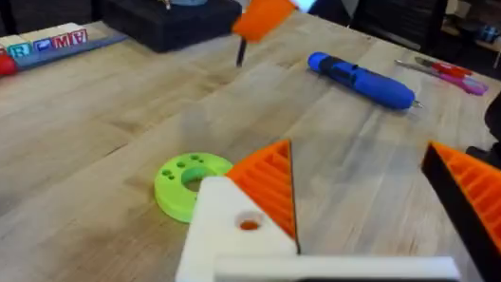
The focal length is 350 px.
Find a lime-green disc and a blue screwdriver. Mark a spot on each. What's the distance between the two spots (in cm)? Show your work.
Lime-green disc: at (194, 165), depth ≈ 37.3 cm
Blue screwdriver: at (386, 91), depth ≈ 59.1 cm
Difference in the image plane ≈ 29.6 cm
Depth difference = 59.1 − 37.3 = 21.8 cm
Total distance = √(difference in the image plane² + depth difference²) = √(29.6² + 21.8²) = 36.8 cm
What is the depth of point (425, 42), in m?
1.647
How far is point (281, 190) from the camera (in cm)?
12.7
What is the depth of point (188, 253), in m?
0.095
